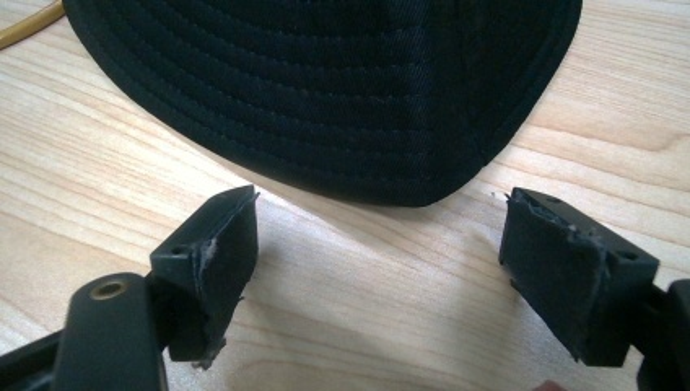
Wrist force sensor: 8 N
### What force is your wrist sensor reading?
My wrist force sensor reads 8 N.

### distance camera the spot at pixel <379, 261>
10.5 centimeters

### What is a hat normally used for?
A hat is worn on the head, often for shade, warmth or style.

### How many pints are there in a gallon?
There are eight pints in a gallon.

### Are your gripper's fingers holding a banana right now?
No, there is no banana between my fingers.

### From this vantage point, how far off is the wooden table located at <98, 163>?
12.3 centimeters

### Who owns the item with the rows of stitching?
Can't tell from a photo.

